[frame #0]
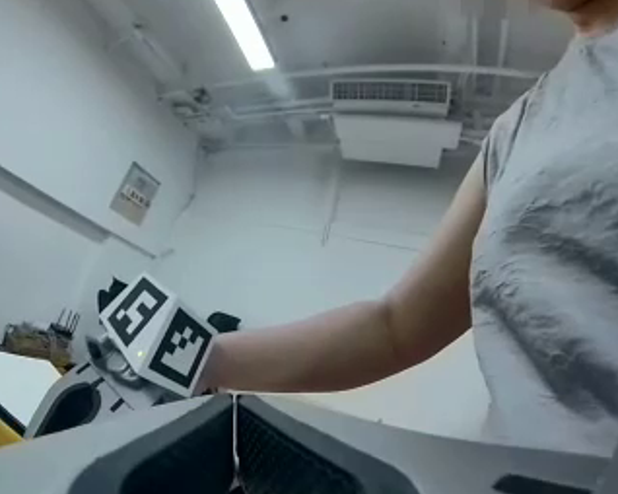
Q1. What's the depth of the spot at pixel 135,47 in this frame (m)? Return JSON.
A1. {"estimate_m": 1.97}

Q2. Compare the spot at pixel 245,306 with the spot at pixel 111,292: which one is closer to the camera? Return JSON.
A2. {"estimate": "spot at pixel 111,292"}

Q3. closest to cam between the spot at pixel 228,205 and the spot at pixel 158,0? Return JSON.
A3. {"estimate": "spot at pixel 158,0"}

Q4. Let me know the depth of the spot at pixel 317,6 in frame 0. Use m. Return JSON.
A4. {"estimate_m": 1.79}

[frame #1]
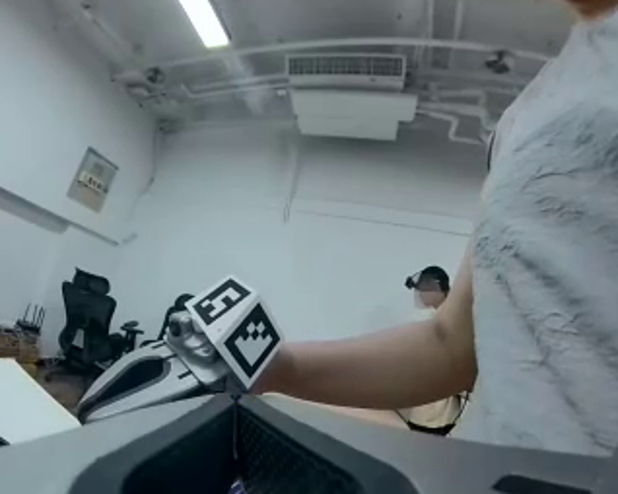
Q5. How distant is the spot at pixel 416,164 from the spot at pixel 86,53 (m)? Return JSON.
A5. {"estimate_m": 3.00}

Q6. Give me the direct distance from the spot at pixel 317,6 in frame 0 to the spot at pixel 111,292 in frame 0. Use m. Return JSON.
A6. {"estimate_m": 2.59}

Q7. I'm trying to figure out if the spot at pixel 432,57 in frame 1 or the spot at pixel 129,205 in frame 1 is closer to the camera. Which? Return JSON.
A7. {"estimate": "spot at pixel 432,57 in frame 1"}

